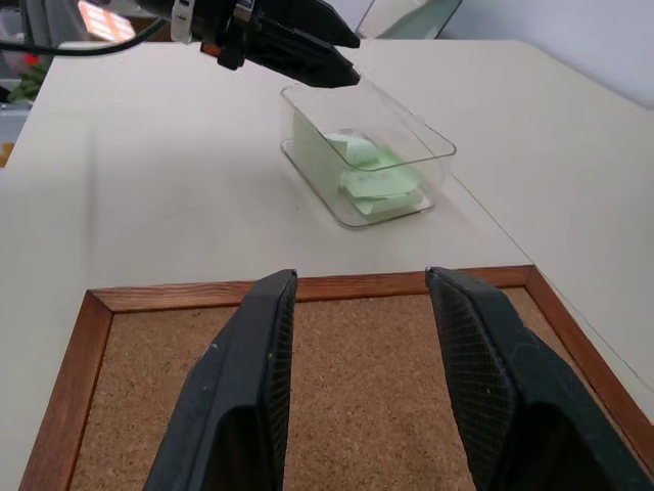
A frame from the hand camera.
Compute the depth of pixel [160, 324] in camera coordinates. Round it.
~0.22 meters.
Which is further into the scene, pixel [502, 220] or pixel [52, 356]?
Pixel [502, 220].
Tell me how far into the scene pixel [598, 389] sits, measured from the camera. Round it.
~0.21 meters.
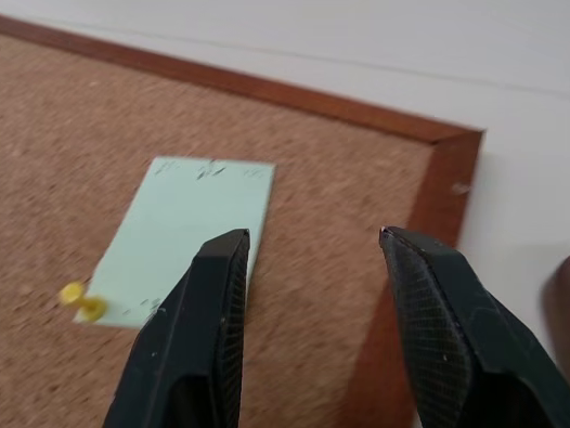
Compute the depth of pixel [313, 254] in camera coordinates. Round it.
~0.14 meters.
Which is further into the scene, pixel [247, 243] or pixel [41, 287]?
Pixel [41, 287].
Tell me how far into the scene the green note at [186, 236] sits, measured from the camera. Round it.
~0.15 meters.
